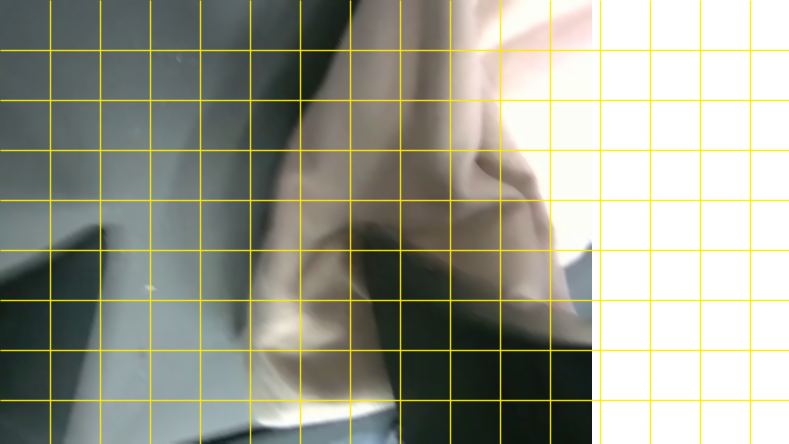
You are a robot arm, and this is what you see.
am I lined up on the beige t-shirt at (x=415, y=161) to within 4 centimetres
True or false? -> false
